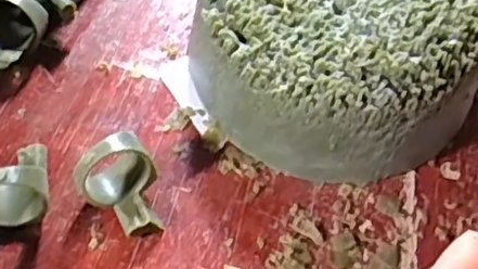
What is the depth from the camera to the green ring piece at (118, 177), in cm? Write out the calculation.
Edges: (127, 131), (127, 235)
Physical size parallel to the image plane ≈ 3.5 cm
Apparent size = 235 - 131 = 104 px
Focal length ≈ 640 px
Distance = focal length * physical size / apparent size = 640 * 3.5 / 104 = 21.5 cm
